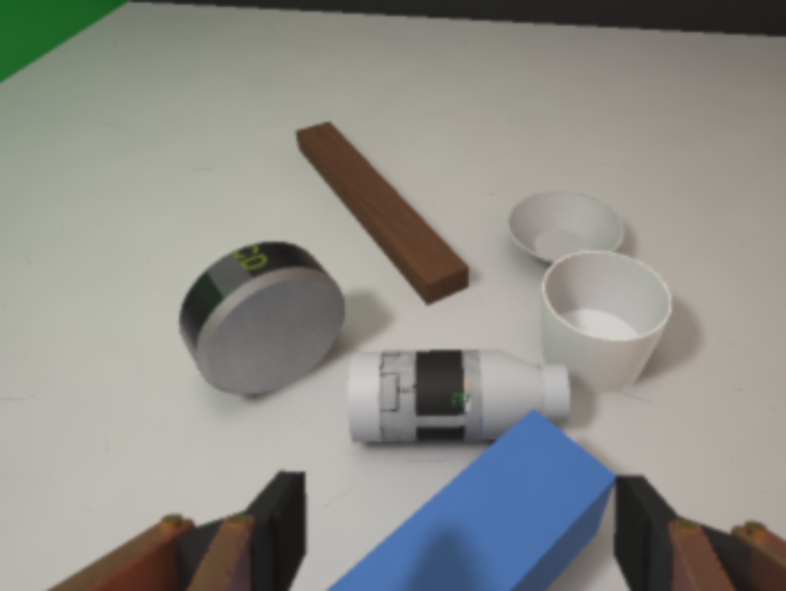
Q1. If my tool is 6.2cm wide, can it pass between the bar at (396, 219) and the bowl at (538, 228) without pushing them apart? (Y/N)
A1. N

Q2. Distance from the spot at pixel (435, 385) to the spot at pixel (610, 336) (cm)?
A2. ~13.0cm

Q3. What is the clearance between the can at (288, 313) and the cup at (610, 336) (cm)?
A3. ~11.2cm

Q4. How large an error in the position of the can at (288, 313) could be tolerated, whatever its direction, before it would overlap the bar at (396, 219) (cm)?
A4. ~6.1cm

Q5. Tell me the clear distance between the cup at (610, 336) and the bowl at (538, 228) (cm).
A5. ~2.1cm

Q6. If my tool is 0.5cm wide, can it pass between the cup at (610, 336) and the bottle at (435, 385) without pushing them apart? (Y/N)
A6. Y

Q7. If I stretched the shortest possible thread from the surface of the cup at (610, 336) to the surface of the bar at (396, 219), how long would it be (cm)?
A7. ~6.0cm

